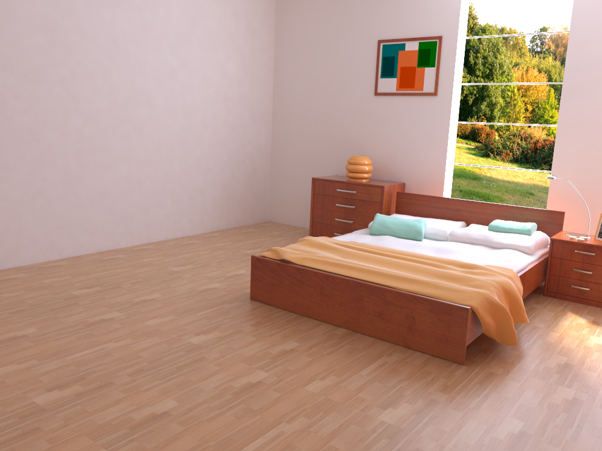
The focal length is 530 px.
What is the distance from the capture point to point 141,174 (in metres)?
4.74

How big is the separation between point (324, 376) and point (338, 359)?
0.66ft

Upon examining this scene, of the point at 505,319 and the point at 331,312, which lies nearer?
the point at 505,319

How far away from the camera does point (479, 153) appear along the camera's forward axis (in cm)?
665

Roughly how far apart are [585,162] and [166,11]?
3.72m

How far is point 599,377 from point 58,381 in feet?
8.22

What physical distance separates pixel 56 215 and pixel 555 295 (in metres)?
3.78

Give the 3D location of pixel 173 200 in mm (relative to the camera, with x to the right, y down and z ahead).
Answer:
(-1216, -237, 5070)

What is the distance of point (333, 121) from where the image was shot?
5.54m

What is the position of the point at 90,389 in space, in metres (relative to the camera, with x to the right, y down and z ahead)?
(-0.89, 0.69, 2.25)

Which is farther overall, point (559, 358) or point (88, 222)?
point (88, 222)

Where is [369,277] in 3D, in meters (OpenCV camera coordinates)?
(0.39, 0.29, 2.99)

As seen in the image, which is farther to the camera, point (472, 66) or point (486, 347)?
point (472, 66)

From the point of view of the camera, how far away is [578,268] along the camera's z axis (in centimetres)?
367

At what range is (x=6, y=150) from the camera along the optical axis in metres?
3.80

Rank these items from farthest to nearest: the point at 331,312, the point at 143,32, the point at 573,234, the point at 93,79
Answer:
the point at 143,32
the point at 93,79
the point at 573,234
the point at 331,312

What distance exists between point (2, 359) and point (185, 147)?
2.96 m

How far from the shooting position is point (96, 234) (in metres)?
4.47

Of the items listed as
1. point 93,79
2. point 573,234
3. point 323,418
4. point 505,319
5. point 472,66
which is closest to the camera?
point 323,418

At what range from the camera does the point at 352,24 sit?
527 centimetres

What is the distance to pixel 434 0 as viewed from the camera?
15.6 feet

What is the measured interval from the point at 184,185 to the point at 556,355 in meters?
3.57

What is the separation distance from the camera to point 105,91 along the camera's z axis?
4.34 m
